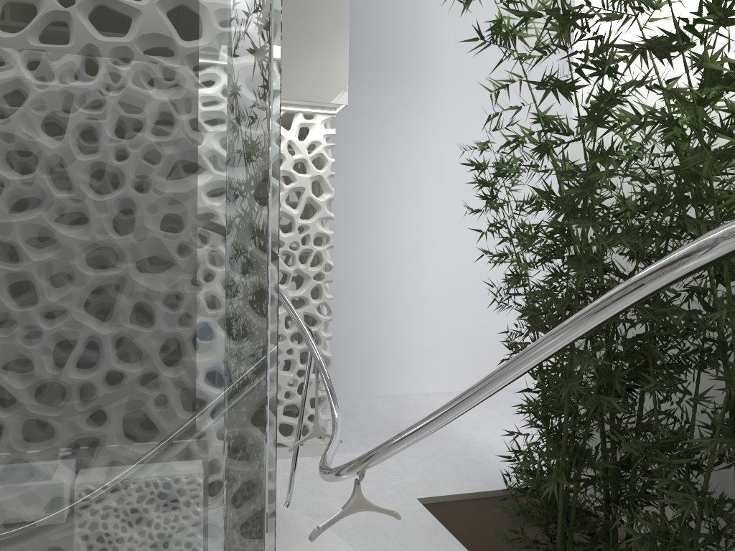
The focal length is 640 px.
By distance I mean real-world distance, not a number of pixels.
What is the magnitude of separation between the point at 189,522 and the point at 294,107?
5.02 metres

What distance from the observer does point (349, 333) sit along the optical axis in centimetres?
824

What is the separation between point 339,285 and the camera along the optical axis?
817 cm

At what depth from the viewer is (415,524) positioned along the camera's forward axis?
4.37 metres

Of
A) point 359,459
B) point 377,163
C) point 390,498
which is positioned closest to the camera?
point 359,459

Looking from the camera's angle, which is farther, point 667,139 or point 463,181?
point 463,181

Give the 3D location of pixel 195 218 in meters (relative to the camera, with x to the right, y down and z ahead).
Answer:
(-0.25, -0.08, 0.94)

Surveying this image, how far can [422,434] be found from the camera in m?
2.21

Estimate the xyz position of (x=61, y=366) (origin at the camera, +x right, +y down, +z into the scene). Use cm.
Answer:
(-43, 13, 89)

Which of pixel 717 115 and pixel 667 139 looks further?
pixel 717 115

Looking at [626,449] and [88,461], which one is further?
[626,449]

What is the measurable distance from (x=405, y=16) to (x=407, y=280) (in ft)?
11.3

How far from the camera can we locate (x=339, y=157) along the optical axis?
811 centimetres

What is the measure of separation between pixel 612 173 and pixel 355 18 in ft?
19.4

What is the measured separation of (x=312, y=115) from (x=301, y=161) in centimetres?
45

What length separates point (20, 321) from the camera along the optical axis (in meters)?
0.87

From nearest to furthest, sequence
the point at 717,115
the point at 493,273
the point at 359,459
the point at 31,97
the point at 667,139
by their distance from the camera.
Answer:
the point at 31,97, the point at 359,459, the point at 667,139, the point at 717,115, the point at 493,273

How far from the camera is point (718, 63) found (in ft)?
8.21

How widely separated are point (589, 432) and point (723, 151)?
2.66 m

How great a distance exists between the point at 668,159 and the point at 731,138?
5.13 feet

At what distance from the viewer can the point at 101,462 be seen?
2.98 feet

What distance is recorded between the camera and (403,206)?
8390 mm

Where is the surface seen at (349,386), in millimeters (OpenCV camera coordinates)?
(-237, 1438, 8255)
